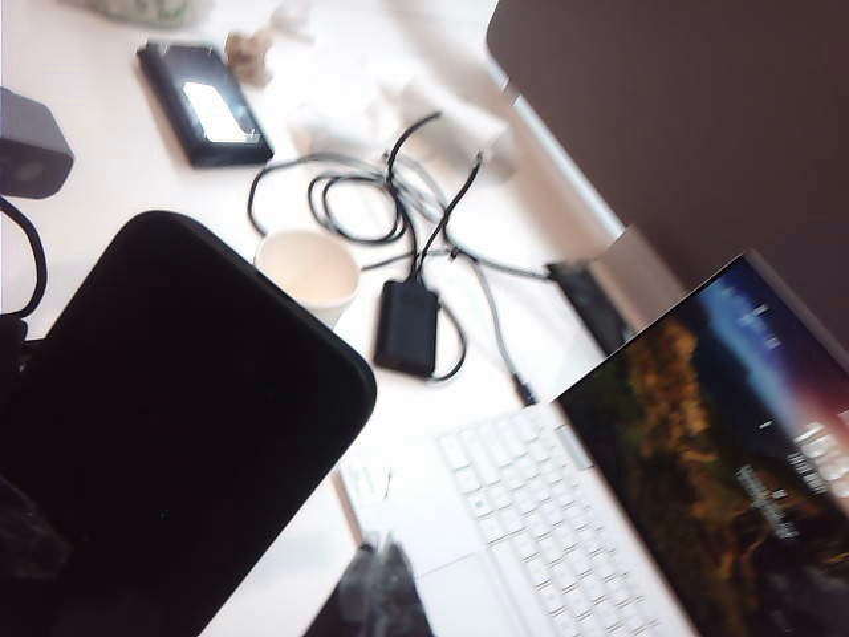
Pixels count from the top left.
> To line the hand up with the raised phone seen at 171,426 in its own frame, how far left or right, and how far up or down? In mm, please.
left 61, down 27
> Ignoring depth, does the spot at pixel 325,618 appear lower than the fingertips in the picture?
yes
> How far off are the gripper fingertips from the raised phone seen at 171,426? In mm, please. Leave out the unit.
89
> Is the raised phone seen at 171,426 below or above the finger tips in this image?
above
